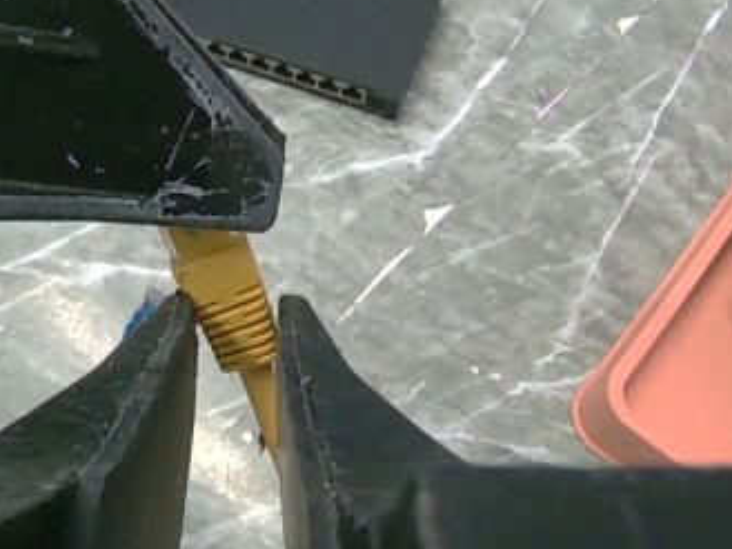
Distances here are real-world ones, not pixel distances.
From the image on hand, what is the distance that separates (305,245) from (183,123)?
360 millimetres

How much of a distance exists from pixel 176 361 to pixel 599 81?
478mm

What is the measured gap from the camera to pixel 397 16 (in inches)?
20.72

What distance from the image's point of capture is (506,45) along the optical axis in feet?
1.821

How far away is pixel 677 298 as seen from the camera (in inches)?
17.72

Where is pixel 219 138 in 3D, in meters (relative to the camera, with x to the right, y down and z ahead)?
(-0.021, -0.020, 0.125)

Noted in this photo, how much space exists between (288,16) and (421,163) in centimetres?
12.1

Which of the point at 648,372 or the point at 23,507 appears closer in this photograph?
the point at 23,507

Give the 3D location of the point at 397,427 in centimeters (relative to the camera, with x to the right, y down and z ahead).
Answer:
(0.3, 1.6, 9.2)

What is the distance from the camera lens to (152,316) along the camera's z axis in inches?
5.08

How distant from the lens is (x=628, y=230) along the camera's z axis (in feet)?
1.663

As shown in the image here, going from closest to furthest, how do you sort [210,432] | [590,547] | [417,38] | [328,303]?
[590,547]
[210,432]
[328,303]
[417,38]

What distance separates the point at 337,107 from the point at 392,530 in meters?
0.494

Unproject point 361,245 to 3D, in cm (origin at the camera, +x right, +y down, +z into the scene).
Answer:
(-0.3, -1.6, 48.6)

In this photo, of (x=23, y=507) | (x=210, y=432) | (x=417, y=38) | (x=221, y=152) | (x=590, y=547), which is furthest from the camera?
(x=417, y=38)

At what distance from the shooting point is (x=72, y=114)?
0.118m

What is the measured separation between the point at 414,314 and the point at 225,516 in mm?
142

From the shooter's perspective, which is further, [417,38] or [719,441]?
[417,38]

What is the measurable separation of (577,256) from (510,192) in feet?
0.169

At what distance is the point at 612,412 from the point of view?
423mm

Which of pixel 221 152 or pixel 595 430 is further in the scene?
pixel 595 430

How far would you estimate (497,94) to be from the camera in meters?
0.539

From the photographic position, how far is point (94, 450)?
0.271 ft
